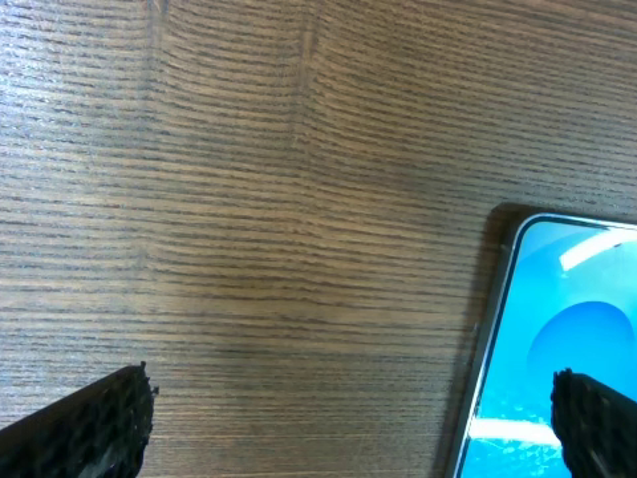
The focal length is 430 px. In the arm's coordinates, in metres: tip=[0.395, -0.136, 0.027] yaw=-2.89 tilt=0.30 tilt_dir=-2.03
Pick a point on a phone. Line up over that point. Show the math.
Phone: pixel (596, 276)
Where the gripper would land: (333, 322)
Gap right in the image ≈ 0.084 m
Gap up in the image ≈ 0.013 m
Image right, in the arm's axes = (cos(yaw), sin(yaw)) = (cos(-2.89), sin(-2.89)) = (-0.969, -0.249)
Image up, in the arm's axes = (-sin(yaw), cos(yaw)) = (0.249, -0.969)
Move = gap right × image right + gap up × image up = 0.084 × (-0.969, -0.249) + 0.013 × (0.249, -0.969) = (-0.078, -0.034) m
New position = tip + move = (0.395, -0.136) + (-0.078, -0.034) = (0.317, -0.170) m
Length of the move = √((-0.078)² + (-0.034)²) = 0.085 m
Lined up already (within 0.02 m)? 0.085 ≥ 0.02, so no
